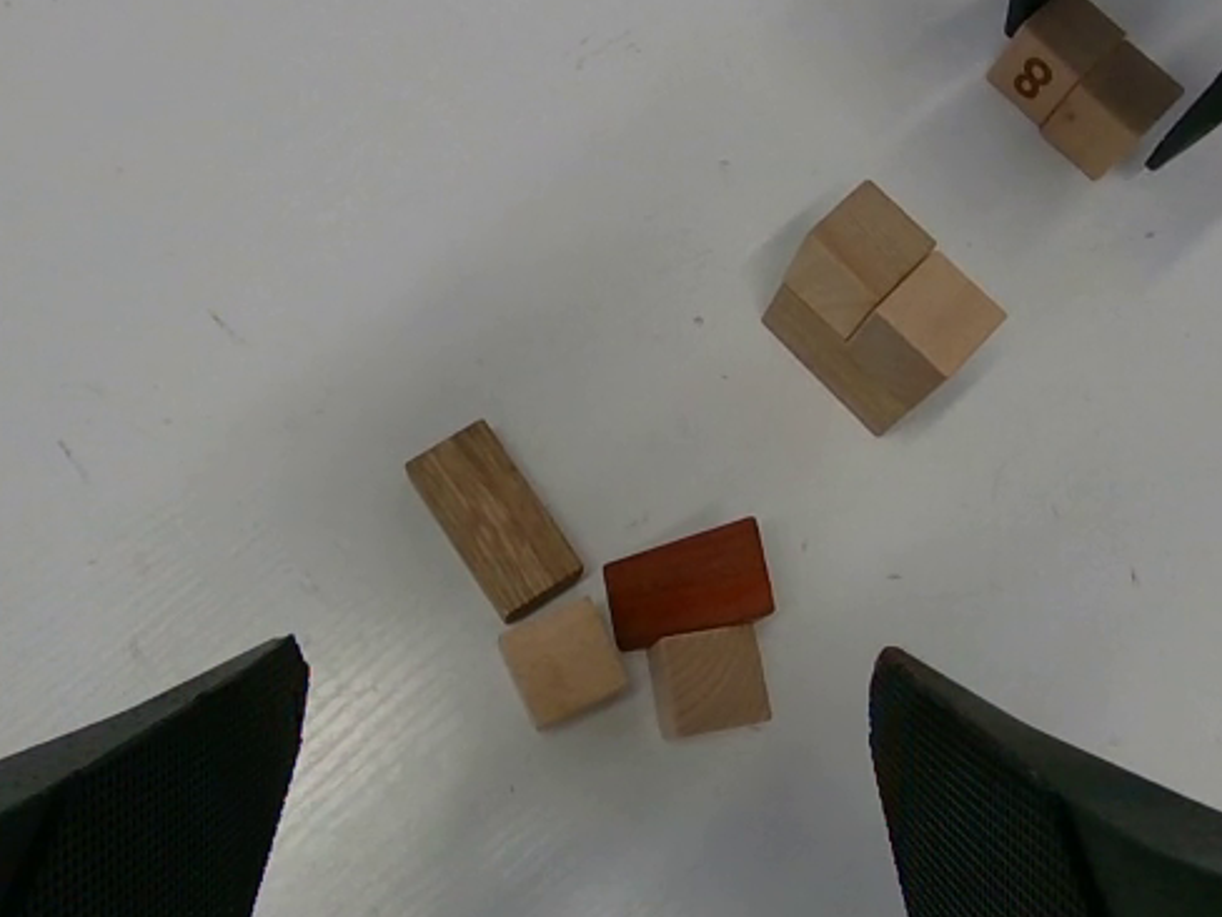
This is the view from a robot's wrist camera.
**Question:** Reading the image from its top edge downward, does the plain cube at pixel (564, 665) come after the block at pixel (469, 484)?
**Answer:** Yes.

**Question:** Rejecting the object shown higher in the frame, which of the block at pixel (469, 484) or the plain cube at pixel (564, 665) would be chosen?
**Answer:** The plain cube.

